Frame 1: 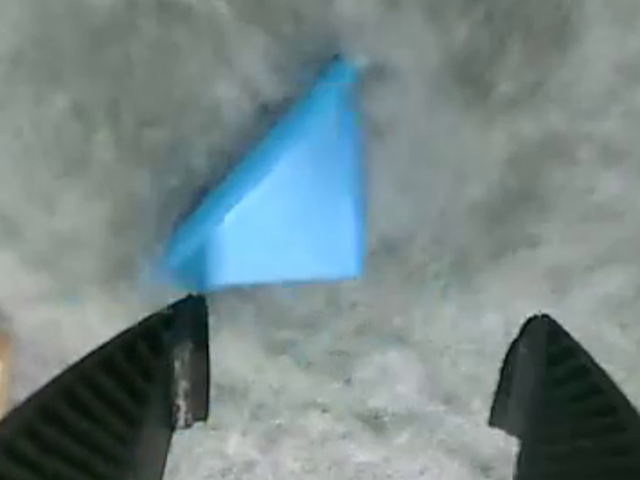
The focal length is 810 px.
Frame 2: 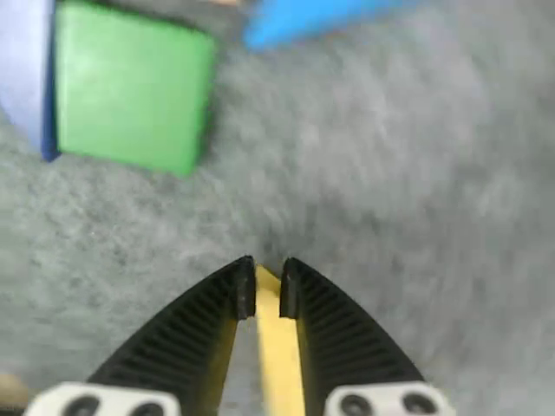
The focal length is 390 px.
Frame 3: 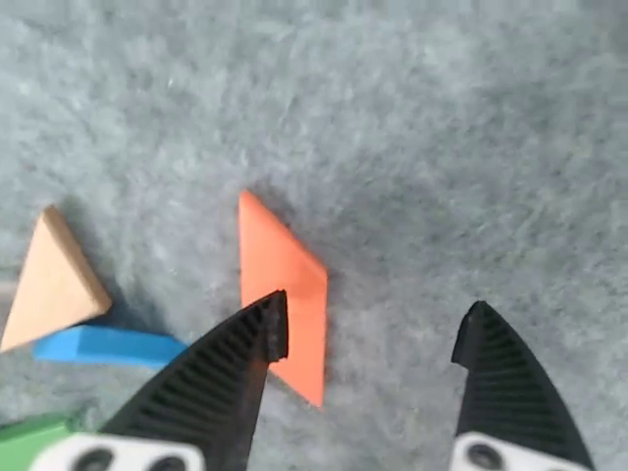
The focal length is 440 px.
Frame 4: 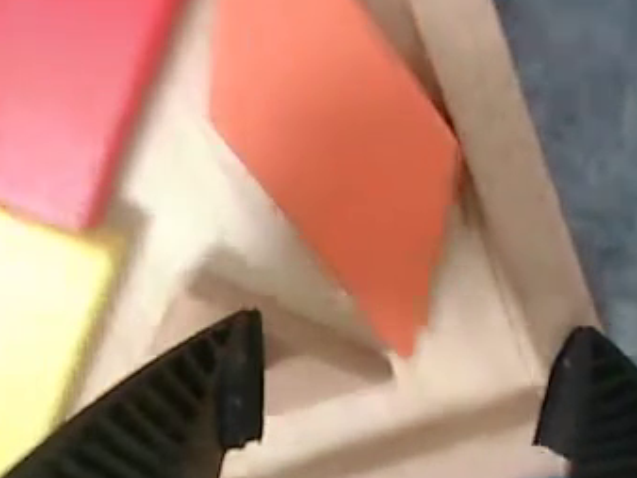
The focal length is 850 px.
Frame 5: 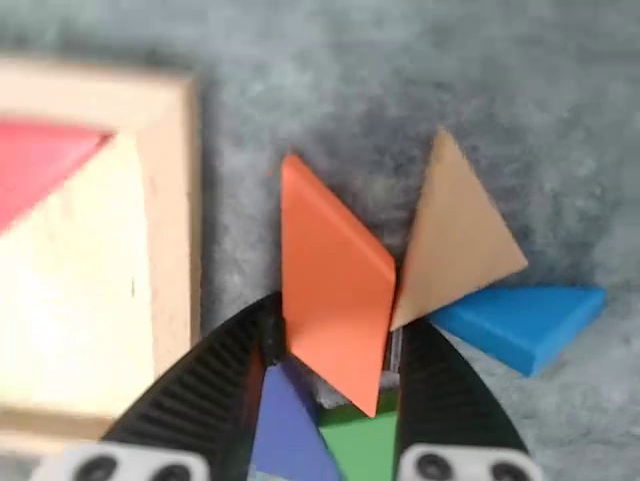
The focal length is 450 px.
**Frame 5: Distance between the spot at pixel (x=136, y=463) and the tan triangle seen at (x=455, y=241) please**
approximately 7 centimetres

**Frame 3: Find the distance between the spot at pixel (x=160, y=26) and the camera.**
approximately 12 centimetres

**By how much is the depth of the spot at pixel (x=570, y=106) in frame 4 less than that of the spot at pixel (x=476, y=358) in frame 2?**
3 centimetres

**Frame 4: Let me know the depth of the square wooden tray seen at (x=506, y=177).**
approximately 12 centimetres

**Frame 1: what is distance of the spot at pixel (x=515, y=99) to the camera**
approximately 12 centimetres

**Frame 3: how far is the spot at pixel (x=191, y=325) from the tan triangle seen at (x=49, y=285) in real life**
approximately 4 centimetres

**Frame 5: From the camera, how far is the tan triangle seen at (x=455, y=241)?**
approximately 10 centimetres

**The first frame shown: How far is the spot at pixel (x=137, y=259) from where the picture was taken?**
approximately 14 centimetres

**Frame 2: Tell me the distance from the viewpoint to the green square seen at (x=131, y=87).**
approximately 10 centimetres

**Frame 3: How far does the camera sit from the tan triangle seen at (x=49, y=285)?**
approximately 13 centimetres

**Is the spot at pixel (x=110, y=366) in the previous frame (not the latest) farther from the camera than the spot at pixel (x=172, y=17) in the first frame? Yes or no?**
yes

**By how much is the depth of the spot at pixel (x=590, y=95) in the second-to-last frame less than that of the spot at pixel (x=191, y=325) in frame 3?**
2 centimetres

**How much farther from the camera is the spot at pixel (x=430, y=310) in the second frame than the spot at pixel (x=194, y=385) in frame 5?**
5 centimetres

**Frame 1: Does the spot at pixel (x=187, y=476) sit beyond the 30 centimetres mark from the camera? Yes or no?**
no

